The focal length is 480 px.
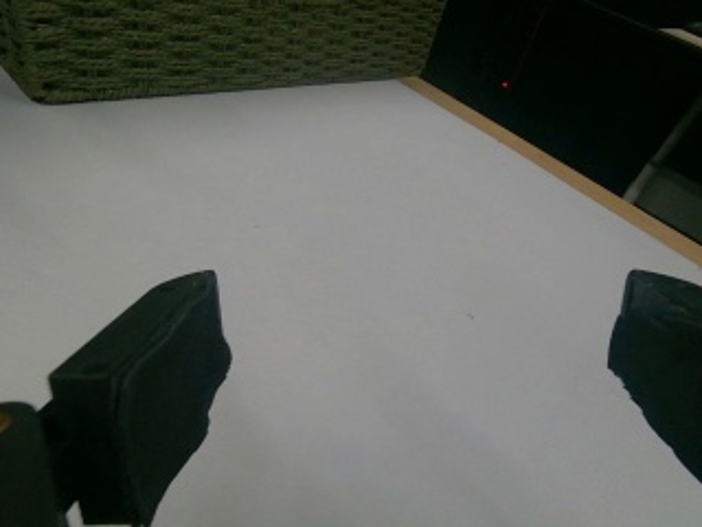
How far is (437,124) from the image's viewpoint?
0.444 m

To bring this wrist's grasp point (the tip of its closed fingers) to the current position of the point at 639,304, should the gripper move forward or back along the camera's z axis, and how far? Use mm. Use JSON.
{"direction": "back", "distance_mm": 28}

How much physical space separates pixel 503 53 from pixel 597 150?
48.8 cm

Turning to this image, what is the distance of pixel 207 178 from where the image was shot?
0.923ft

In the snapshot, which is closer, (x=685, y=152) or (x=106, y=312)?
(x=106, y=312)

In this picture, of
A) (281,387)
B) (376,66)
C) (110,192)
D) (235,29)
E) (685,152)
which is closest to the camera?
(281,387)

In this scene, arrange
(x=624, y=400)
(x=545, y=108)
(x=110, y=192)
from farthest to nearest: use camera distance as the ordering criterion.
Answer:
(x=545, y=108), (x=110, y=192), (x=624, y=400)

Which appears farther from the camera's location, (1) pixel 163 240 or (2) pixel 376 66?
(2) pixel 376 66

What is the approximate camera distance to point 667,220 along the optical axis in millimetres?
1451

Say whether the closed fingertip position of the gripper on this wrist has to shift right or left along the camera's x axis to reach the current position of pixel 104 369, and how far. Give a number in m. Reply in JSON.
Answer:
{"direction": "left", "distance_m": 0.047}

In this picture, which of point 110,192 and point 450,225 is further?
point 450,225

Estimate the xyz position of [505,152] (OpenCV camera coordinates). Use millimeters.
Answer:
(144, -103, 436)

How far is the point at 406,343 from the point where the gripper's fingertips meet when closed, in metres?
0.116

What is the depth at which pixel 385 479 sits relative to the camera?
0.171m

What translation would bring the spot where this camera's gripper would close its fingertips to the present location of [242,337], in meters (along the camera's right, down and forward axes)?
(-0.060, 0.024, 0.091)

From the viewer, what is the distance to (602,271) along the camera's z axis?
1.044 ft

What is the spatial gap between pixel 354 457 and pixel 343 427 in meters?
0.013

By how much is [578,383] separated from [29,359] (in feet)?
0.770

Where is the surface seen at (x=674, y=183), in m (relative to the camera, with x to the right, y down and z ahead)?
(0.994, -0.246, 1.403)

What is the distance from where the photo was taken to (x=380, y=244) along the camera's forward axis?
0.276 meters

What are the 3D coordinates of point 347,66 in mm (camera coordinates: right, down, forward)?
(-3, -184, 448)

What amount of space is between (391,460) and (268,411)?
49 mm

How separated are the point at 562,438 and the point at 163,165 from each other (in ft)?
0.827

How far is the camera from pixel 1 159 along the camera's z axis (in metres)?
0.248

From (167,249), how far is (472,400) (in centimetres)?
15.7

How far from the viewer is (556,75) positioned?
1.547m

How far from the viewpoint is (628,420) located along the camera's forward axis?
0.221 meters
